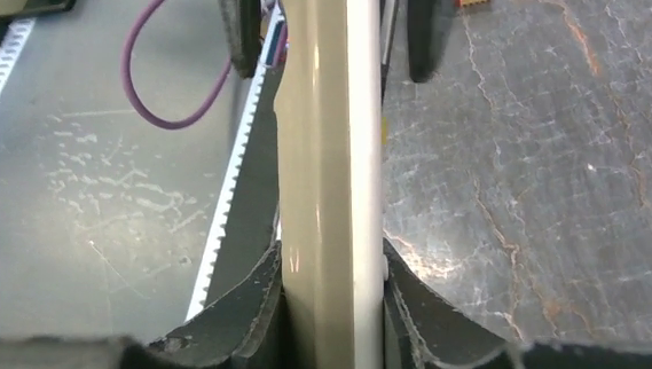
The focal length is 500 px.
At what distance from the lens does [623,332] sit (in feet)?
0.979

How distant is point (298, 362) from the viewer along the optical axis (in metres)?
0.102

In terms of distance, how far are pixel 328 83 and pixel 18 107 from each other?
59.6cm

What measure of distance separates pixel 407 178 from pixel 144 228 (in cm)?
23.6

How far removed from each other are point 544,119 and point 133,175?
36.5cm

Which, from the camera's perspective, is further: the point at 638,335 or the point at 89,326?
the point at 89,326

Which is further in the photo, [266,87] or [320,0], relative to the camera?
[266,87]

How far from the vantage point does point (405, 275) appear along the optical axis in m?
0.110

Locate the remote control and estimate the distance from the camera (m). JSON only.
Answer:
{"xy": [330, 86], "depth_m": 0.095}

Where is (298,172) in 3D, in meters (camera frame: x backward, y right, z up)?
(-0.101, -0.005, 0.002)

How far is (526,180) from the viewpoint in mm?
357

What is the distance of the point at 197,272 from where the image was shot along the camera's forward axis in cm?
40.7

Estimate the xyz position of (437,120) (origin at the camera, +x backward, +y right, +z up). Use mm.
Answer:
(-400, 90, 51)

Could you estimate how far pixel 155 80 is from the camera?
0.520m

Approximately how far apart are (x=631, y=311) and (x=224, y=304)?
11.85 inches

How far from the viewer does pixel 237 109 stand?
46.7 centimetres

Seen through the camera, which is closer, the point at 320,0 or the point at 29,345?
the point at 29,345

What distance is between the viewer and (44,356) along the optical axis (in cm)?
3.4
